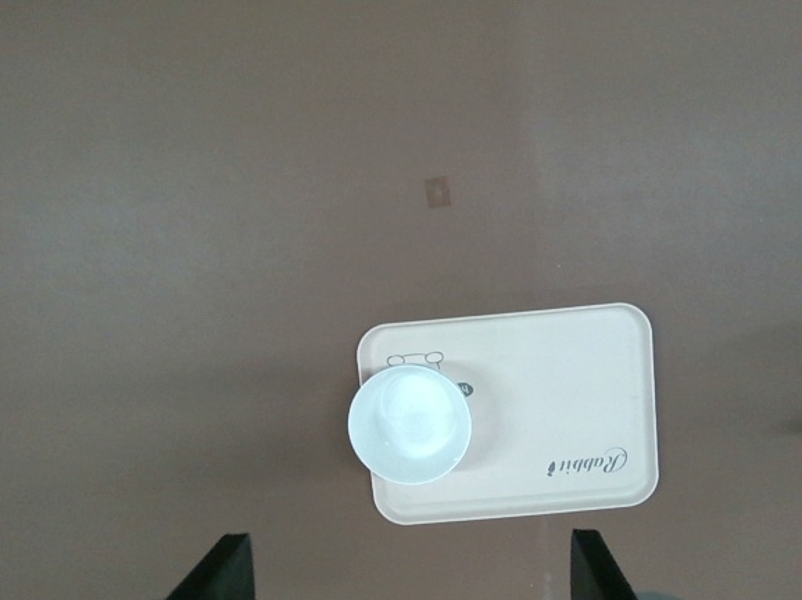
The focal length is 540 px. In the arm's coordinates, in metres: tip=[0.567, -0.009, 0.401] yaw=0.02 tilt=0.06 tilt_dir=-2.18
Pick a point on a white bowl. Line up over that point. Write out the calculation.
White bowl: at (408, 415)
Spot straight below the gripper: (453, 343)
Offset right in the picture ~ -0.047 m
Offset up in the picture ~ -0.073 m
Picture right, in the arm's axes = (cos(yaw), sin(yaw)) = (cos(0.02), sin(0.02)) = (1.000, 0.020)
Picture up, in the arm's axes = (-sin(yaw), cos(yaw)) = (-0.020, 1.000)
Move = offset right * picture right + offset up * picture up = -0.047 * (1.000, 0.020) + (-0.073) * (-0.020, 1.000) = (-0.046, -0.074) m
New position = tip + move = (0.567, -0.009) + (-0.046, -0.074) = (0.521, -0.083) m
Length of the move = sqrt((-0.046)**2 + (-0.074)**2) = 0.087 m
Lined up to begin with (within 0.02 m)? 0.087 >= 0.02, so no
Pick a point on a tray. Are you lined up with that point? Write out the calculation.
Tray: at (557, 381)
Spot straight below the gripper: (453, 343)
Offset right in the picture ~ 0.108 m
Offset up in the picture ~ -0.042 m
Picture right, in the arm's axes = (cos(yaw), sin(yaw)) = (cos(0.02), sin(0.02)) = (1.000, 0.020)
Picture up, in the arm's axes = (-sin(yaw), cos(yaw)) = (-0.020, 1.000)
Move = offset right * picture right + offset up * picture up = 0.108 * (1.000, 0.020) + (-0.042) * (-0.020, 1.000) = (0.109, -0.040) m
New position = tip + move = (0.567, -0.009) + (0.109, -0.040) = (0.676, -0.049) m
Length of the move = sqrt(0.109**2 + (-0.040)**2) = 0.116 m
Lined up (within 0.02 m)? 0.116 >= 0.02, so no
